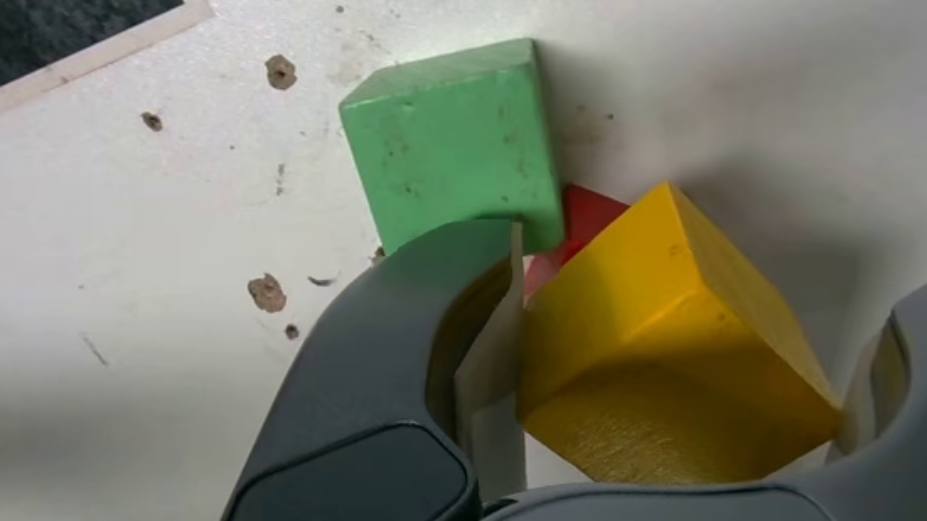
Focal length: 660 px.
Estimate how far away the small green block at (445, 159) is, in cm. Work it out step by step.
True span ≈ 4.2 cm
Endpoints: (359, 176), (549, 141)
Span in pixels = √((549 - 359)² + (176 - 141)²) = 193 px
Distance from the camera = focal length · true span / span in pixels = 660 · 4.2 / 193 = 14.4 cm
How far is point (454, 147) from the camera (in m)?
0.139
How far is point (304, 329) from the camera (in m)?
0.207
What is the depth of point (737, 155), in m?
0.177
